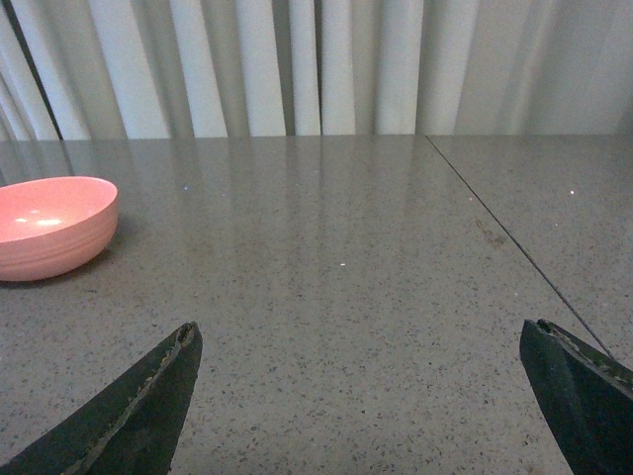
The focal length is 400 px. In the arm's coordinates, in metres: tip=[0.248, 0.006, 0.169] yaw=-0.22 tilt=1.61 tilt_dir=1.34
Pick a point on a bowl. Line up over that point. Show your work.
Bowl: at (41, 237)
Spot straight below the gripper: below the picture
Gap right in the picture ≈ -0.213 m
Gap up in the picture ≈ 0.178 m
Picture right, in the arm's axes = (cos(yaw), sin(yaw)) = (cos(-0.22), sin(-0.22)) = (0.976, -0.218)
Picture up, in the arm's axes = (-sin(yaw), cos(yaw)) = (0.218, 0.976)
Move = gap right × picture right + gap up × picture up = -0.213 × (0.976, -0.218) + 0.178 × (0.218, 0.976) = (-0.169, 0.220) m
New position = tip + move = (0.248, 0.006) + (-0.169, 0.220) = (0.079, 0.226) m
Length of the move = √((-0.169)² + 0.220²) = 0.277 m
Lined up already (within 0.02 m)? 0.277 ≥ 0.02, so no
